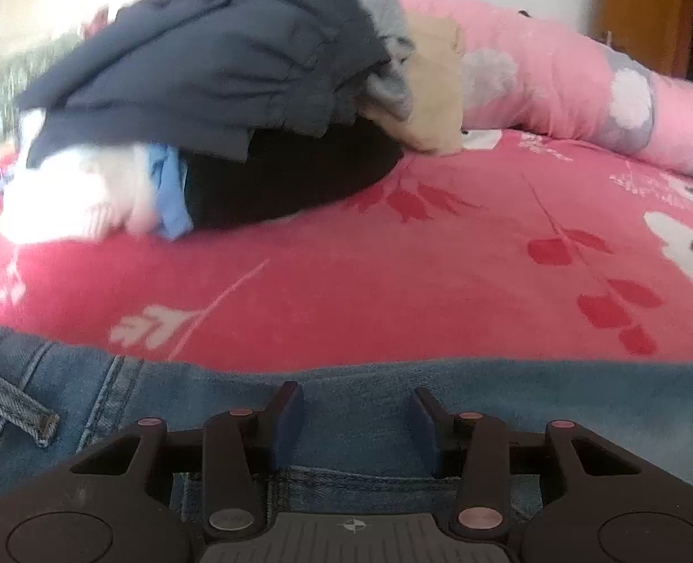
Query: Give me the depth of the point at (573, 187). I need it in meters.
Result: The camera sees the point at (573, 187) at a depth of 0.483m.
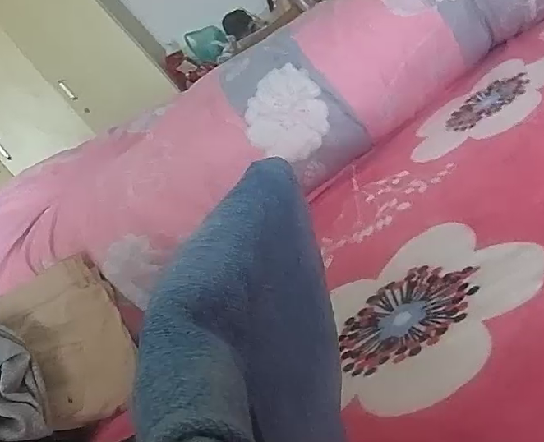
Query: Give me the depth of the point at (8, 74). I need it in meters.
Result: The camera sees the point at (8, 74) at a depth of 2.201m.
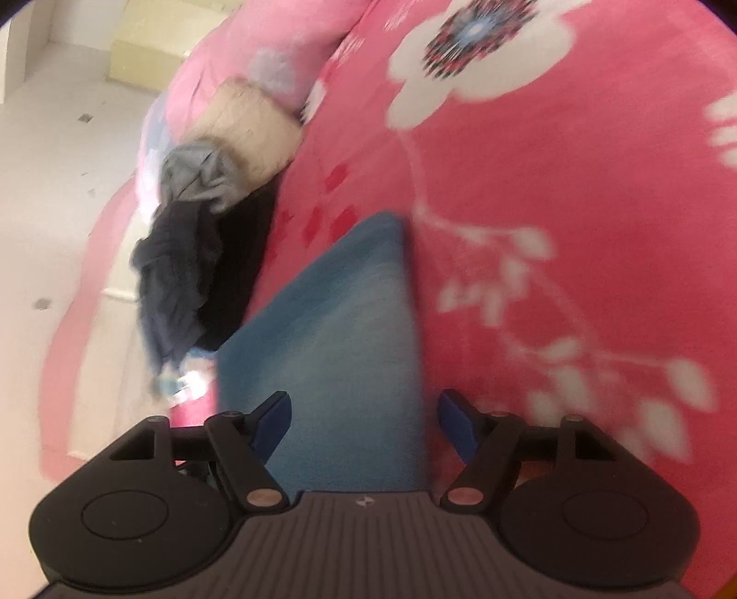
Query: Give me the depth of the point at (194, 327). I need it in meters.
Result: The camera sees the point at (194, 327) at a depth of 0.509m.
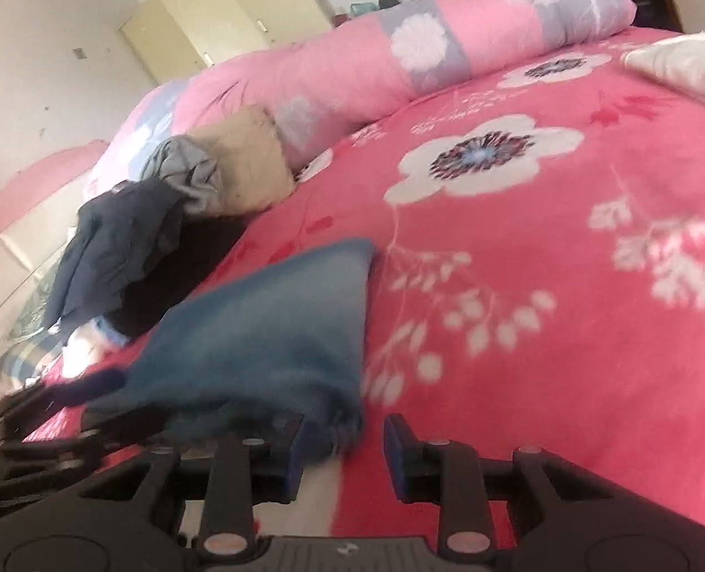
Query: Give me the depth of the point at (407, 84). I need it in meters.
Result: The camera sees the point at (407, 84) at a depth of 0.800m.
